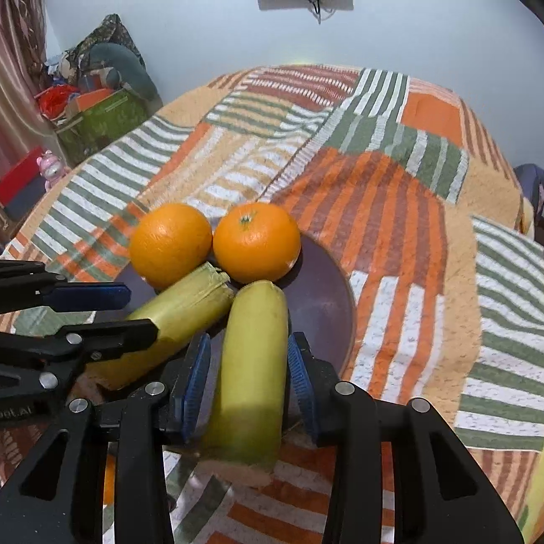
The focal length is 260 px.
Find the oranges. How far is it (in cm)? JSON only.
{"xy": [171, 245], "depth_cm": 16.2}
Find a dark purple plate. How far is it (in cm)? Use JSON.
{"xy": [322, 289], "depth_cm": 17.1}
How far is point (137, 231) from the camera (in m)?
0.17
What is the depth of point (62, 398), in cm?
6.5
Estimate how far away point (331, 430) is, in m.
0.06
